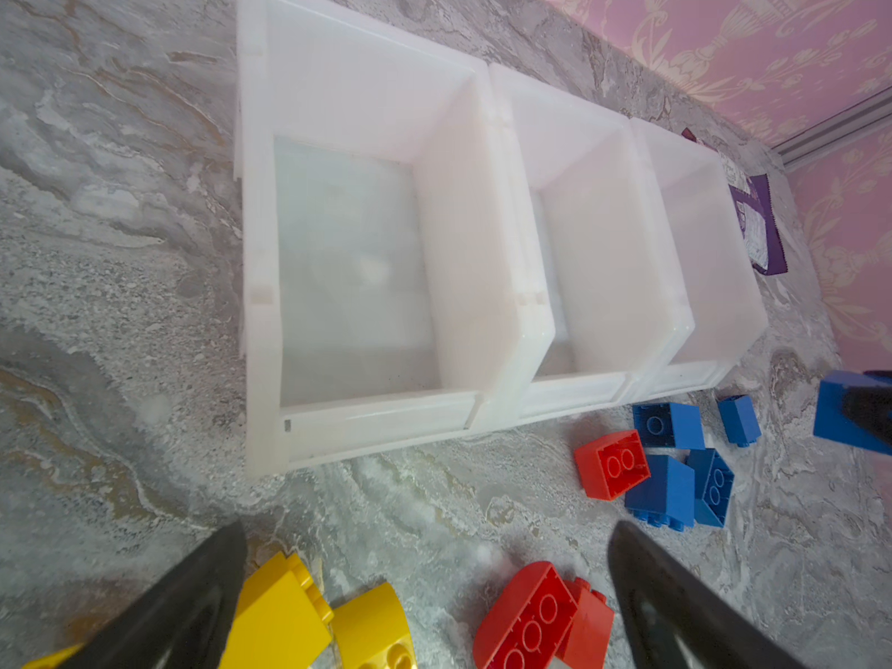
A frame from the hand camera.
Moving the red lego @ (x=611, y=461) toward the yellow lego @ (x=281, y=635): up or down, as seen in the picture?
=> down
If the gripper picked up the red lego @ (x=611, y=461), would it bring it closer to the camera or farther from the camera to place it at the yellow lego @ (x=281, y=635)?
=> closer
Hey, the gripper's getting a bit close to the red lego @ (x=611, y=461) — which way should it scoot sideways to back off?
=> left
